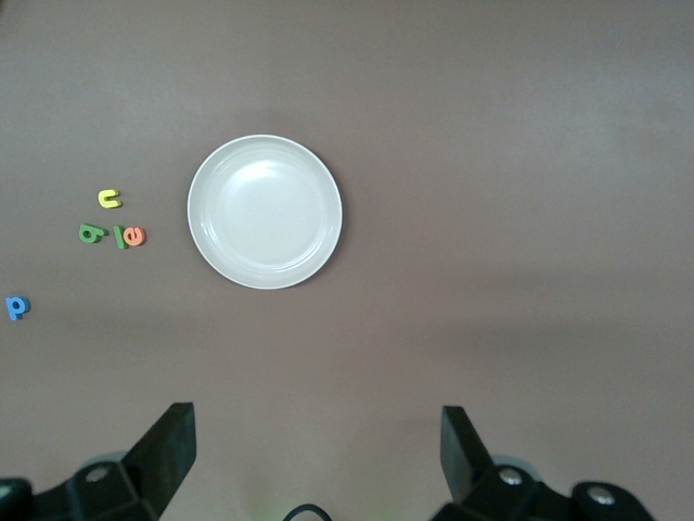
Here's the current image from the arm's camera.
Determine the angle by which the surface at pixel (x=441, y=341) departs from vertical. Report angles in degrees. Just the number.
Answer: 90
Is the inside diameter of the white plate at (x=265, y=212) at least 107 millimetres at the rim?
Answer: Yes
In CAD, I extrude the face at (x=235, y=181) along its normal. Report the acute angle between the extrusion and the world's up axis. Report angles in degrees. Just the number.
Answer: 2
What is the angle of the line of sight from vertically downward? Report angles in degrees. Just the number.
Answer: 11
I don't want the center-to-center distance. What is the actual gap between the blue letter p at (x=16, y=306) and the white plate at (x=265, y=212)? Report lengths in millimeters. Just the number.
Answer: 271
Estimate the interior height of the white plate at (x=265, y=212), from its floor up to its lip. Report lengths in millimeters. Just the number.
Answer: 19
